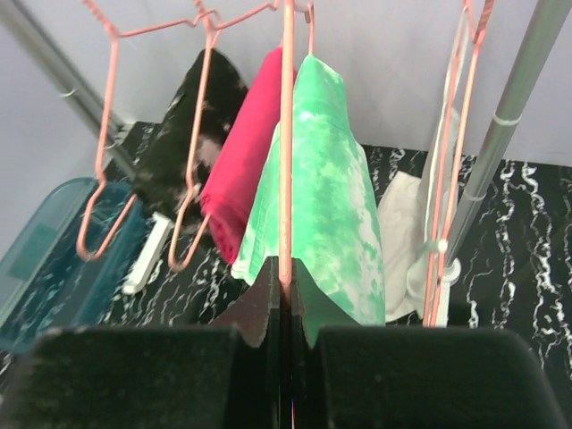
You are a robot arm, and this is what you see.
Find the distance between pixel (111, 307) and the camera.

around 70.6 cm

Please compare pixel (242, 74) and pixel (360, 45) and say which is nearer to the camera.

pixel (360, 45)

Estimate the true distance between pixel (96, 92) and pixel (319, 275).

around 98.3 cm

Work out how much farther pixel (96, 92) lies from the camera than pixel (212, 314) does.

around 26.3 cm

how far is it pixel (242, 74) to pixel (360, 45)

around 25.5 cm

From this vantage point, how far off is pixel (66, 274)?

around 76.8 cm

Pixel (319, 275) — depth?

around 18.4 cm

